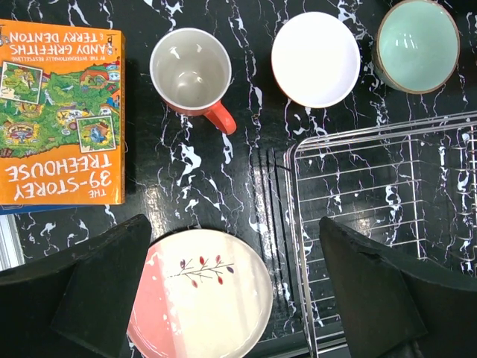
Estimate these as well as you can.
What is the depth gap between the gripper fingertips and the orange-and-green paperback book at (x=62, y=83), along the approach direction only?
205mm.
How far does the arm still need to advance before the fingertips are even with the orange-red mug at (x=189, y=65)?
264mm.
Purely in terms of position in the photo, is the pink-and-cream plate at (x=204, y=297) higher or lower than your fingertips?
Lower.
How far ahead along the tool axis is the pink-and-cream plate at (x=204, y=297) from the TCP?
59mm.
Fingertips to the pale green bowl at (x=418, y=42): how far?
423mm.
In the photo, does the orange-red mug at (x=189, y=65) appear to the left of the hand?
Yes.
